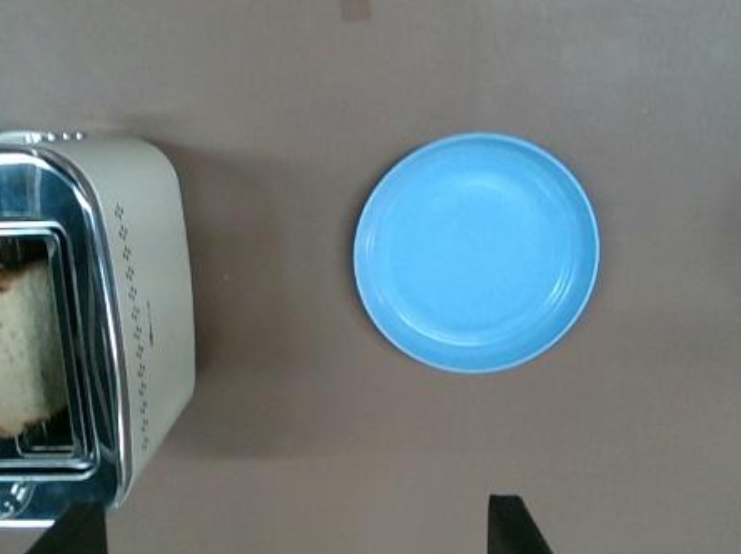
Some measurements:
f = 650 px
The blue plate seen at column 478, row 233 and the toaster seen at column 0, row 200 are 35.3 cm apart.
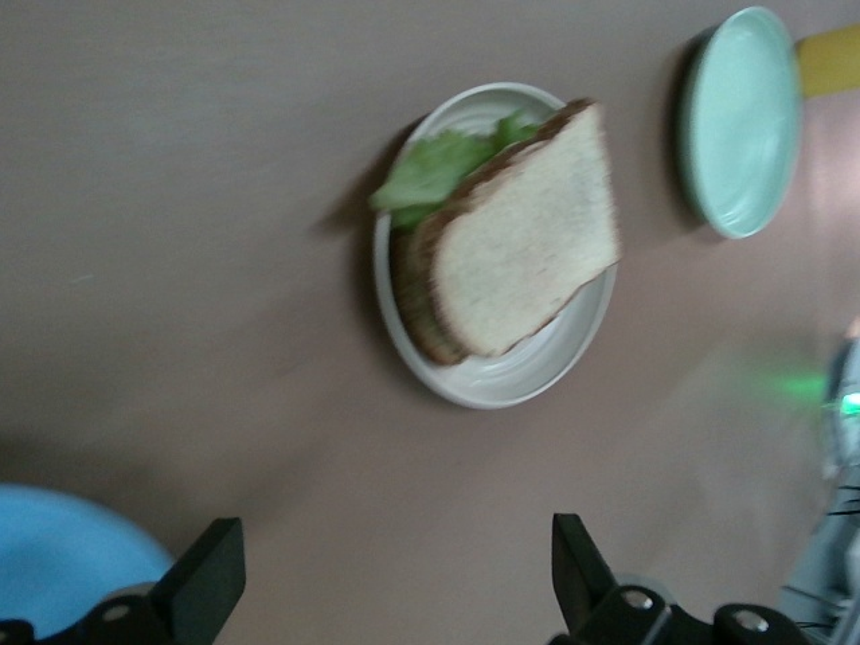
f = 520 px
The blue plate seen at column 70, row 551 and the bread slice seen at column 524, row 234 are 26.4 cm apart.
